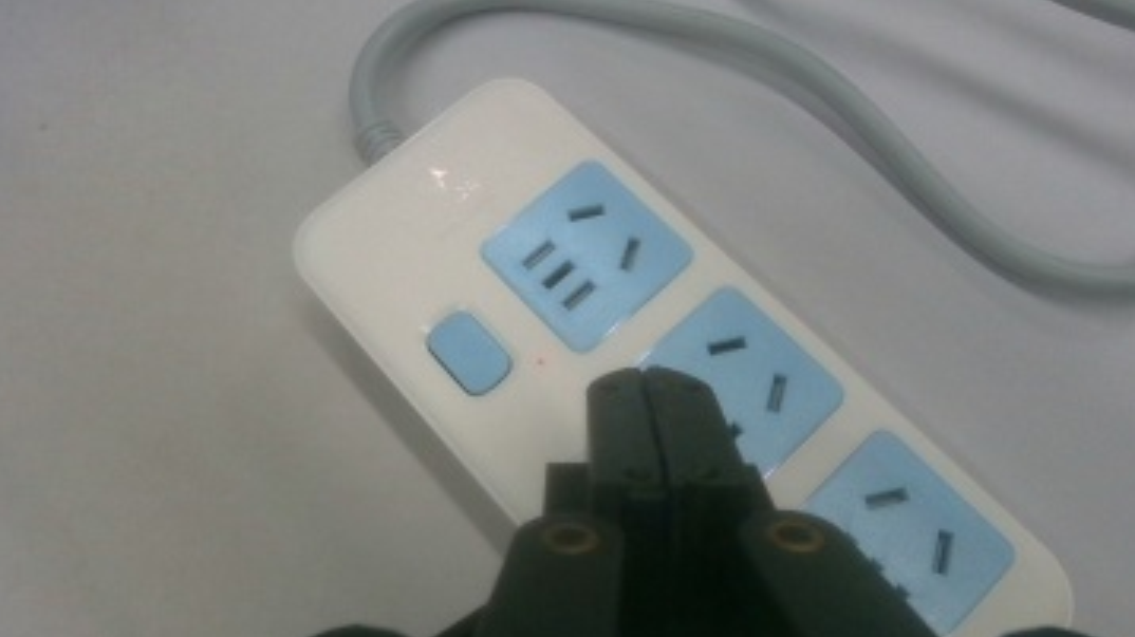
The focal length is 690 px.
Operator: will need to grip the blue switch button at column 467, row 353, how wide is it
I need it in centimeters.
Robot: 1.2 centimeters
